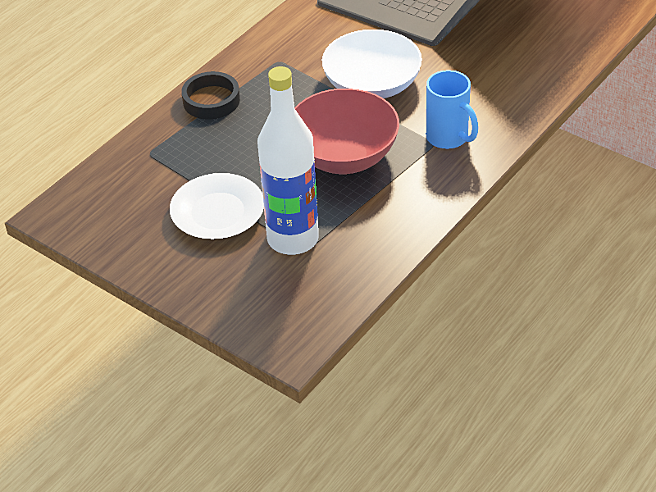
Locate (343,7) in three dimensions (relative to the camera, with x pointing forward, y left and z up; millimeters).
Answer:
(2374, -28, 414)

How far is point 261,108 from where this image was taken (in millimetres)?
2207

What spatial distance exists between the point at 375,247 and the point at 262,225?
0.172m

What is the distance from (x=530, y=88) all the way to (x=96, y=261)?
0.759 meters

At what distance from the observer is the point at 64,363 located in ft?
8.771

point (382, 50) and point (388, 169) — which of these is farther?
point (382, 50)

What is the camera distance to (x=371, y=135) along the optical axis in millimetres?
2132

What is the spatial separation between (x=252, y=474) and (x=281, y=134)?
859 millimetres

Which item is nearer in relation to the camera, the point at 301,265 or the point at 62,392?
the point at 301,265

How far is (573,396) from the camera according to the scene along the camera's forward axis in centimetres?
257.0

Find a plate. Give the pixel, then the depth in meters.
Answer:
(216, 206), 2.045 meters

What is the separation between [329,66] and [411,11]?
0.221 meters

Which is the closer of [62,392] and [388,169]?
[388,169]

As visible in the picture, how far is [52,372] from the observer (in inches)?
104.67

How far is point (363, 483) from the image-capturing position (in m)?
2.451

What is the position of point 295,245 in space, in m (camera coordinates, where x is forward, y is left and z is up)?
(1.961, 0.046, 0.001)

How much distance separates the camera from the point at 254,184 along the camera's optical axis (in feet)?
6.751

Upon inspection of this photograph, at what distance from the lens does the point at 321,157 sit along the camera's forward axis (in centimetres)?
202.3
